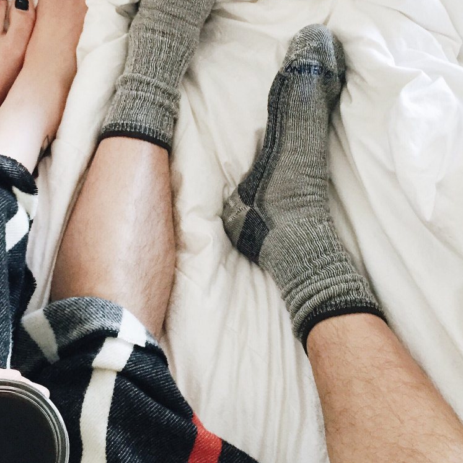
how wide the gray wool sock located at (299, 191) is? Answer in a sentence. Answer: The estimated width of the gray wool sock located at (299, 191) is 0.088 meters.
